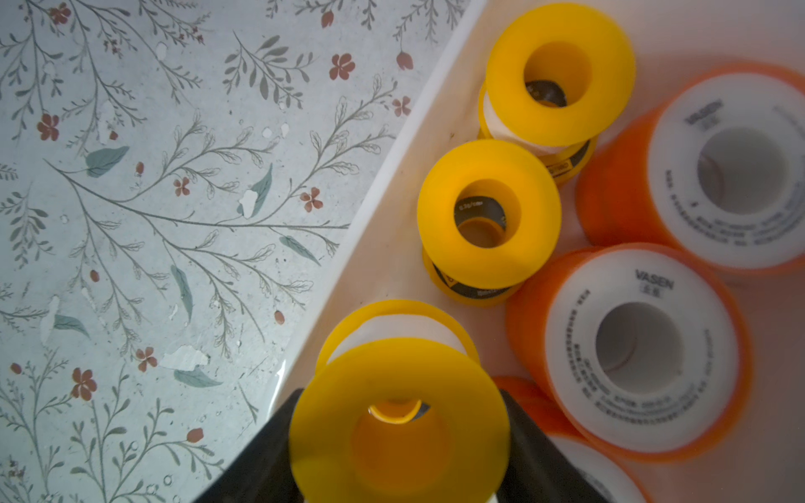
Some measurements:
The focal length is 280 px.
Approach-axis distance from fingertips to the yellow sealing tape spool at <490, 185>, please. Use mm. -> The yellow sealing tape spool at <490, 185>: 59 mm.
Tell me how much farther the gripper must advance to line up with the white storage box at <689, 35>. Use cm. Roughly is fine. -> 12 cm in the pointing direction.
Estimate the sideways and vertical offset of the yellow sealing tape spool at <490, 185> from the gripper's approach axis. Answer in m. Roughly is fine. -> Shift 0.04 m right and 0.05 m up.
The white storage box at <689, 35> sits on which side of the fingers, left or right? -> Right for the white storage box at <689, 35>.
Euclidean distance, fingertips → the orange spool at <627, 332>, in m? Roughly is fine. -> Around 0.10 m to the orange spool at <627, 332>.
